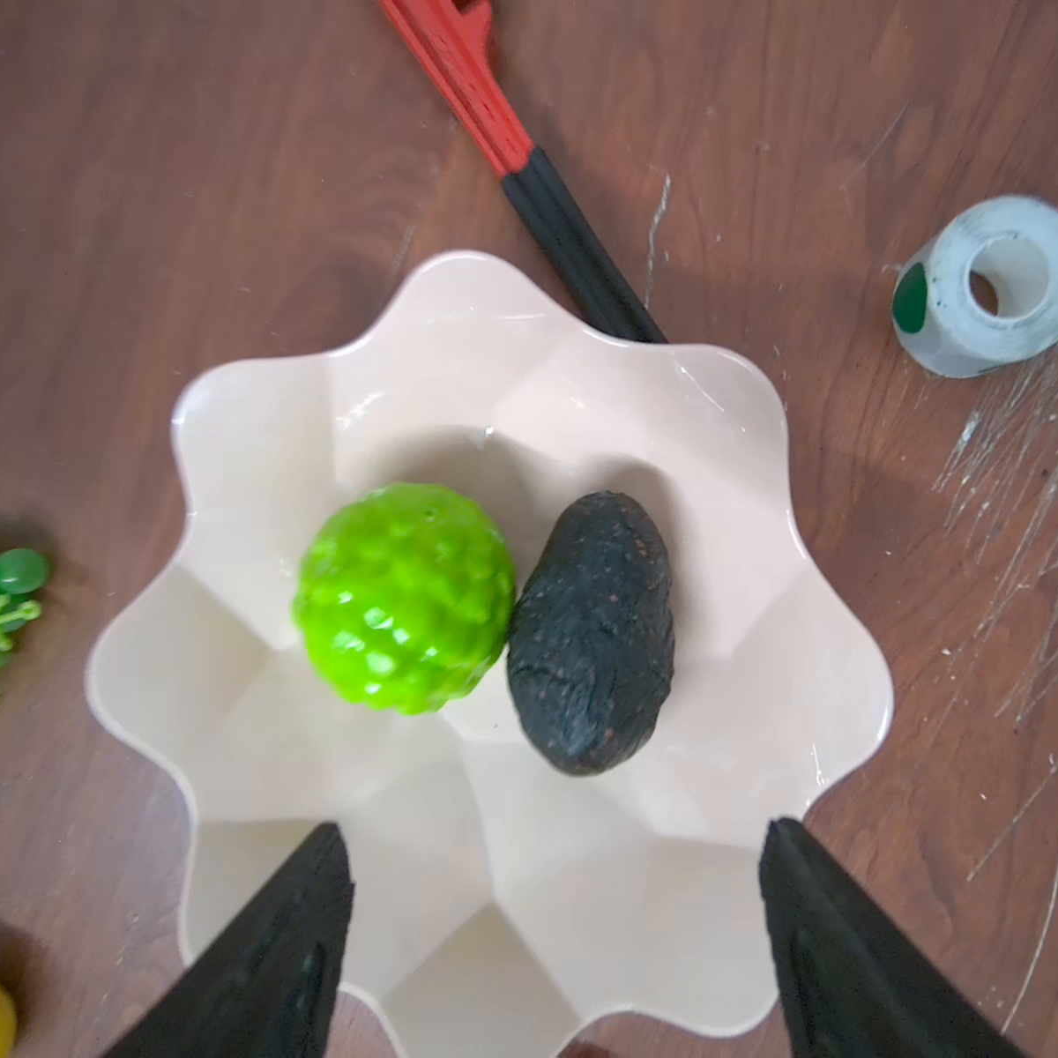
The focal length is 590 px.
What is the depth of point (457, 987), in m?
0.209
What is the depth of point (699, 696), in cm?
22.5
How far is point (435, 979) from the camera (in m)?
0.211
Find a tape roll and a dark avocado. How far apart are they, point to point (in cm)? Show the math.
Tape roll: at (1009, 240), depth ≈ 20.9 cm
Dark avocado: at (592, 614), depth ≈ 19.2 cm
Offset in the image plane ≈ 19.2 cm
Depth offset = 20.9 - 19.2 = 1.7 cm
Total distance = √(offset in the image plane² + depth offset²) = √(19.2² + 1.7²) = 19.3 cm
